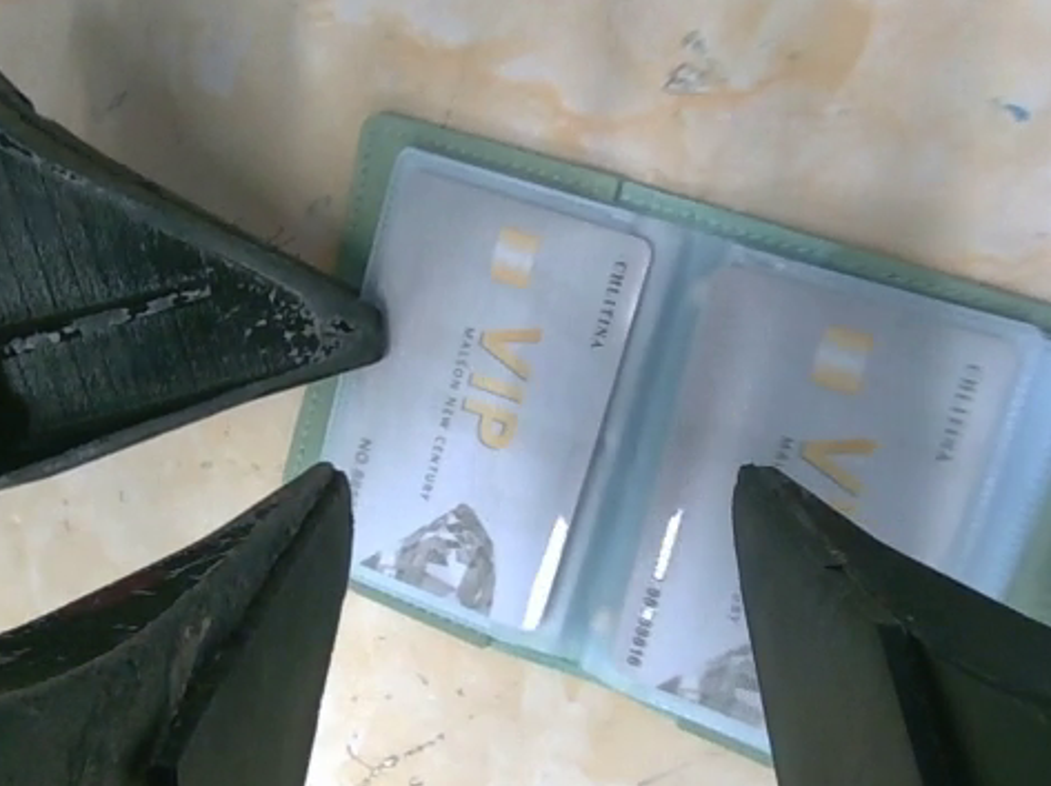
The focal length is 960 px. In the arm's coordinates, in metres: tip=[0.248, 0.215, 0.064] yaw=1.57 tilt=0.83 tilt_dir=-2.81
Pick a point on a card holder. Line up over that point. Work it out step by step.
Card holder: at (645, 340)
Where the gripper would land: (621, 433)
Gap right in the picture: about 0.004 m
Gap up in the picture: about 0.018 m
Picture right, in the arm's axes = (cos(yaw), sin(yaw)) = (cos(1.57), sin(1.57)) = (0.001, 1.000)
Picture up, in the arm's axes = (-sin(yaw), cos(yaw)) = (-1.000, 0.001)
Move = gap right * picture right + gap up * picture up = 0.004 * (0.001, 1.000) + 0.018 * (-1.000, 0.001) = (-0.018, 0.004) m
Goal = tip + move = (0.248, 0.215) + (-0.018, 0.004) = (0.230, 0.219) m
Distance to move = sqrt((-0.018)^2 + 0.004^2) = 0.018 m
Lined up before the move (within 0.02 m)? 0.018 < 0.02, so yes
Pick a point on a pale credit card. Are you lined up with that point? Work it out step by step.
Pale credit card: at (503, 285)
Where the gripper would land: (621, 433)
Gap right in the picture: about -0.025 m
Gap up in the picture: about 0.028 m
Picture right, in the arm's axes = (cos(yaw), sin(yaw)) = (cos(1.57), sin(1.57)) = (0.001, 1.000)
Picture up, in the arm's axes = (-sin(yaw), cos(yaw)) = (-1.000, 0.001)
Move = gap right * picture right + gap up * picture up = -0.025 * (0.001, 1.000) + 0.028 * (-1.000, 0.001) = (-0.028, -0.025) m
Goal = tip + move = (0.248, 0.215) + (-0.028, -0.025) = (0.220, 0.190) m
Distance to move = sqrt((-0.028)^2 + (-0.025)^2) = 0.038 m
Lined up (within 0.02 m)? 0.038 >= 0.02, so no
